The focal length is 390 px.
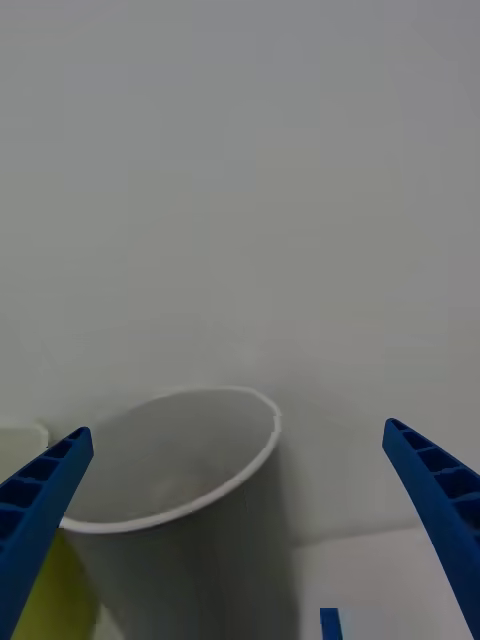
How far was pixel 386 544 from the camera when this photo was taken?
45.1cm

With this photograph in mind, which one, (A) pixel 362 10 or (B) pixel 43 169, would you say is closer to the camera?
(A) pixel 362 10

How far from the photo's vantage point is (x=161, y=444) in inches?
16.87

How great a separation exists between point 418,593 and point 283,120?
480mm

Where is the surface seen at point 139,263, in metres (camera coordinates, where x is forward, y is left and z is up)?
(0.406, 0.103, 0.059)

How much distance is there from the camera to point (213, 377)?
42.5 centimetres

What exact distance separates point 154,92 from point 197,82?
4.3cm

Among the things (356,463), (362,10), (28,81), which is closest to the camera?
(362,10)

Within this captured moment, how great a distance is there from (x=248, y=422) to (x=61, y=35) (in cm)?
41.0

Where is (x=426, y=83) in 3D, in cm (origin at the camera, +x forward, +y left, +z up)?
(34.4, -16.6, 21.0)

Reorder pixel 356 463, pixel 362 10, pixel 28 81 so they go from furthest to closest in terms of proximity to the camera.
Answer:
pixel 356 463, pixel 28 81, pixel 362 10

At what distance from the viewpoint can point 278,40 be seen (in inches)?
13.62

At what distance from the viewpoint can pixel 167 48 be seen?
1.178ft

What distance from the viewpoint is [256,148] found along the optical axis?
0.370m

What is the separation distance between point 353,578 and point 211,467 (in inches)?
7.60

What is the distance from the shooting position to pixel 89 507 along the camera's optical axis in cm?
36.0

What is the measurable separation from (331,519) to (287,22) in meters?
0.528

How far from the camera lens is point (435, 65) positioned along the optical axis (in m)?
0.339

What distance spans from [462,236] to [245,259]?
20.9cm

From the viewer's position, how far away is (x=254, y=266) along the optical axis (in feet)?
1.287

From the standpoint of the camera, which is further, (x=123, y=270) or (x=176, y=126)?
(x=123, y=270)

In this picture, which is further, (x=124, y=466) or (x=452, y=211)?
(x=124, y=466)

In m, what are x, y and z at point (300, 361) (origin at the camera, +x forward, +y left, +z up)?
(0.416, -0.065, -0.043)
